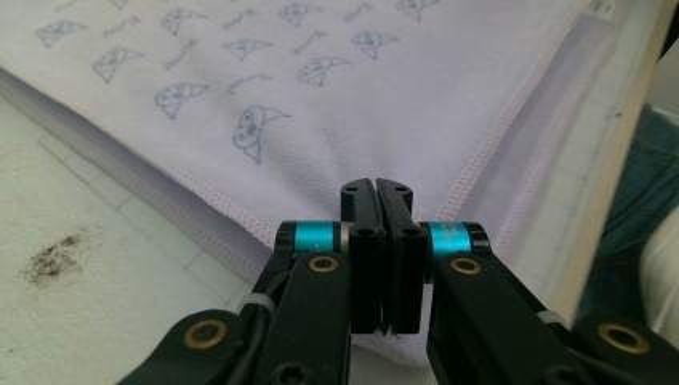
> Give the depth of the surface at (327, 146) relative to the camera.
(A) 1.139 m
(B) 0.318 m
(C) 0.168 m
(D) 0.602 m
(C) 0.168 m
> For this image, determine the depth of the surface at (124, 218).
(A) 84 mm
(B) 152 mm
(B) 152 mm
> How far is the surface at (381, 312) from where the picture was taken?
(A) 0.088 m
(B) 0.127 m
(A) 0.088 m
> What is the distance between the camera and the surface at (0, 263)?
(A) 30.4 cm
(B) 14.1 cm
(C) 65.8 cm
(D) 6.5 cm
(B) 14.1 cm
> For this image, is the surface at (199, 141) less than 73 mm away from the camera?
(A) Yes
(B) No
(B) No
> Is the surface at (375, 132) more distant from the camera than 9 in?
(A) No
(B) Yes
(A) No
